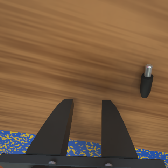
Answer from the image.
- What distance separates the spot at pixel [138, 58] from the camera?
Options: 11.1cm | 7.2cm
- 11.1cm
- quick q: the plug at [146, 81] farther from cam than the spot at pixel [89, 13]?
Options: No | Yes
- Yes
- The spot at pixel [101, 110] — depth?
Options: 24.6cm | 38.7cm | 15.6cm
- 15.6cm
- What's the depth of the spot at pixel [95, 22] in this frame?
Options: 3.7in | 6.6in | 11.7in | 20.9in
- 3.7in
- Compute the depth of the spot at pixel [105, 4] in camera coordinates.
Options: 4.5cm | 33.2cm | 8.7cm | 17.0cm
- 8.7cm
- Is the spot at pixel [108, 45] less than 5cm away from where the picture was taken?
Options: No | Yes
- No
